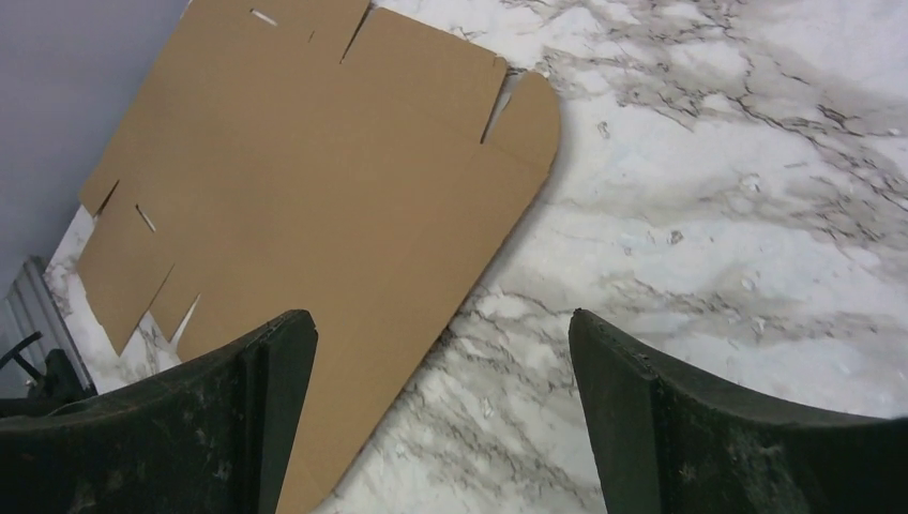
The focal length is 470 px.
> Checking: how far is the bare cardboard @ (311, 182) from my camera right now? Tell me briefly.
Depth: 396 millimeters.
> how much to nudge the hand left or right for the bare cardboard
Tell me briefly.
Something like 119 millimeters to the left.
